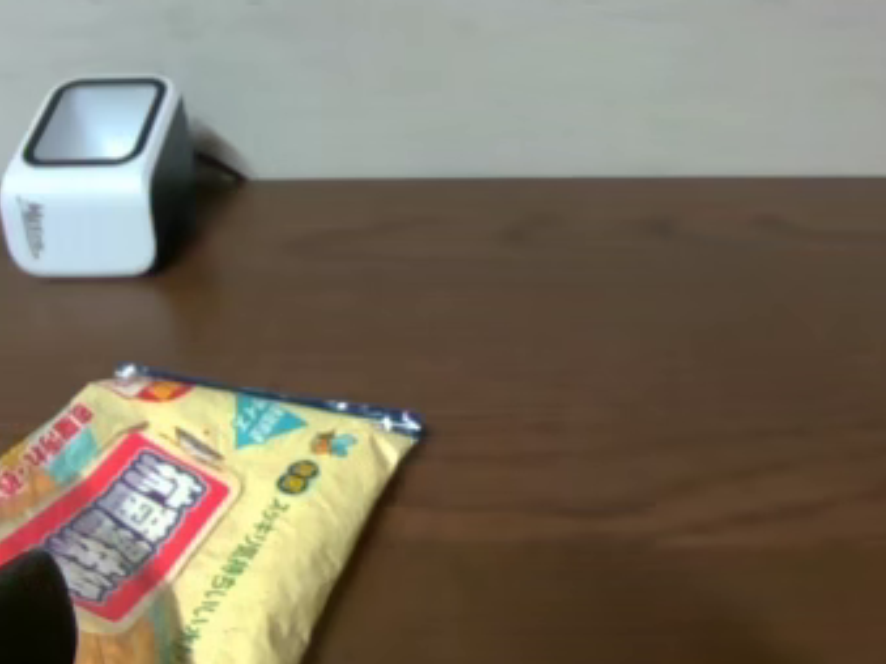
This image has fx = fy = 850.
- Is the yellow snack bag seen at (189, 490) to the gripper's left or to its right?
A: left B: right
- A
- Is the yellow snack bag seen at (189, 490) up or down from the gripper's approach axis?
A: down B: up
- A
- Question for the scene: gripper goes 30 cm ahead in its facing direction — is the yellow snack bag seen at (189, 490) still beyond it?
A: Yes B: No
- B
